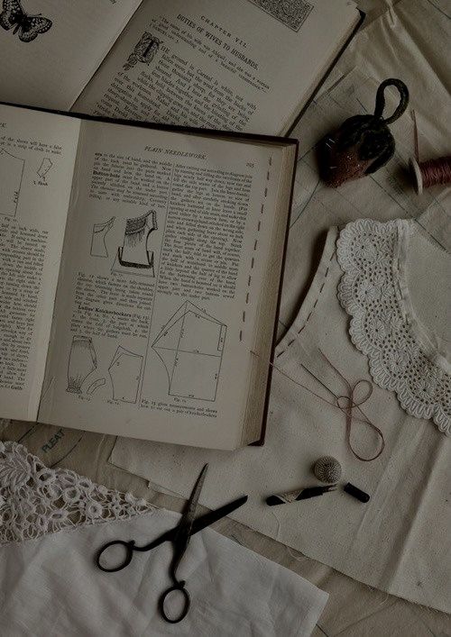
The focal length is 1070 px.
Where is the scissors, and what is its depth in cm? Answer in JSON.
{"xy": [177, 545], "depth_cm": 78.0}
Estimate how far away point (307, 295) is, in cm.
79.7
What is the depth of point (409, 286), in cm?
80.0
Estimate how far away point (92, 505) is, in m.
0.78
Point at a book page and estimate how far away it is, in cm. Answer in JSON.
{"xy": [161, 284], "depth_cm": 76.6}
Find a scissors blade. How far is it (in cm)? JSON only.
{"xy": [191, 507], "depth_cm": 78.2}
